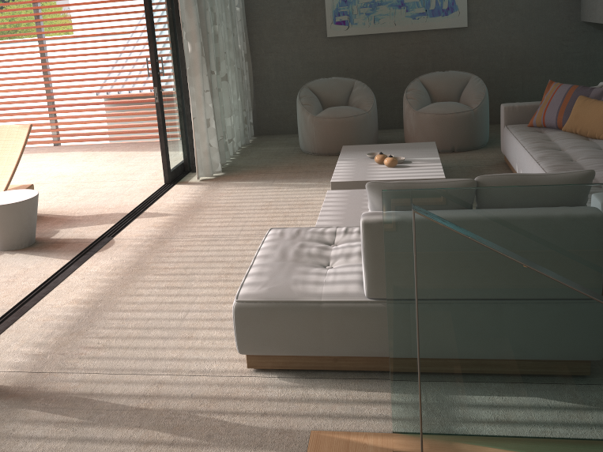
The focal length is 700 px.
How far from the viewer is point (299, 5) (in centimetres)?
869

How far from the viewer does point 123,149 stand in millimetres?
9107

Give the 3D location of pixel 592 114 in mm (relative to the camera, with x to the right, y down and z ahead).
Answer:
(2395, -921, 5845)

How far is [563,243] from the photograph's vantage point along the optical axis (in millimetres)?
2503

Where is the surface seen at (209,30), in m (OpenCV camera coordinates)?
(-0.95, -2.03, 7.07)

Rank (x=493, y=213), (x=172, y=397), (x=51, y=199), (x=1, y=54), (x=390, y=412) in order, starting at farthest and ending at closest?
(x=1, y=54) > (x=51, y=199) > (x=172, y=397) > (x=390, y=412) > (x=493, y=213)

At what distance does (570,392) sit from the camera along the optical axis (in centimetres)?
267

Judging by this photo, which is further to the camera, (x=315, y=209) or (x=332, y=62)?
(x=332, y=62)

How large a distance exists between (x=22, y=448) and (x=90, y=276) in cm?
190

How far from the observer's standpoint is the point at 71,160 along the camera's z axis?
28.5ft

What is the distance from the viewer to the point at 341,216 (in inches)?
187

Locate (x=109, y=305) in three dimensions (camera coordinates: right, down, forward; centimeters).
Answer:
(-115, 47, 417)

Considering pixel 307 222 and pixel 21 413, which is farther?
pixel 307 222

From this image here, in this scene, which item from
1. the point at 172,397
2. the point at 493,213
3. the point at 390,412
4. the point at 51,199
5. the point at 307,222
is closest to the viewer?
the point at 493,213

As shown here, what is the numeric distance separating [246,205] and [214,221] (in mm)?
469

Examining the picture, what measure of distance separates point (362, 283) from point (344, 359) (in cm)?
35

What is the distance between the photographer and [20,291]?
178 inches

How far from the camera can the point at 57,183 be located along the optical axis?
745 cm

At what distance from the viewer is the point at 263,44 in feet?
29.2

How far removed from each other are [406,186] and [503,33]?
618cm

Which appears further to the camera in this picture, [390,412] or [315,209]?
[315,209]

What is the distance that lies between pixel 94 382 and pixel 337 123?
4.86 m

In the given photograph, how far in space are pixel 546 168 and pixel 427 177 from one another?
93 cm
